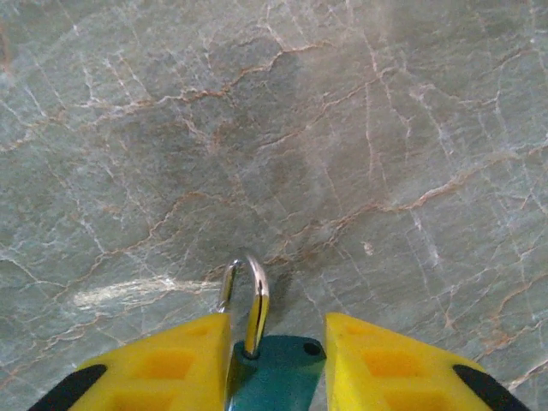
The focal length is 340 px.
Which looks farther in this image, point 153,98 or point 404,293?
point 404,293

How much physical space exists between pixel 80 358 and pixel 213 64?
0.106 metres

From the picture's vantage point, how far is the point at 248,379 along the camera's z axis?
0.088 meters

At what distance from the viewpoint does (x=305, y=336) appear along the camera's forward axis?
0.391 ft

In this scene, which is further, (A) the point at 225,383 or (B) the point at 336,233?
(B) the point at 336,233

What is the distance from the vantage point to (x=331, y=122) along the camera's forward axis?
96 millimetres

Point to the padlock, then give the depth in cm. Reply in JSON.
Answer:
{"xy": [274, 370], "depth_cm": 8.7}

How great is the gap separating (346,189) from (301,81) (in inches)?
1.36

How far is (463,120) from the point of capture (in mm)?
100

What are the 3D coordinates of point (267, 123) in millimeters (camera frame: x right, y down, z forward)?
(-3, -22, 95)

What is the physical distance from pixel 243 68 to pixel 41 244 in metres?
0.079

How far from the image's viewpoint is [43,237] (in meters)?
0.098

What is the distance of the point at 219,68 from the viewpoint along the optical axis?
0.089 m

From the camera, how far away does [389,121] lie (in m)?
0.098

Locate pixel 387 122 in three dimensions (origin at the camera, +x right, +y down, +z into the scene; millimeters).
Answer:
(32, -24, 98)

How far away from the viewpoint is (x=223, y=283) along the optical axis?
0.359ft

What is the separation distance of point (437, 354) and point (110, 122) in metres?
0.097
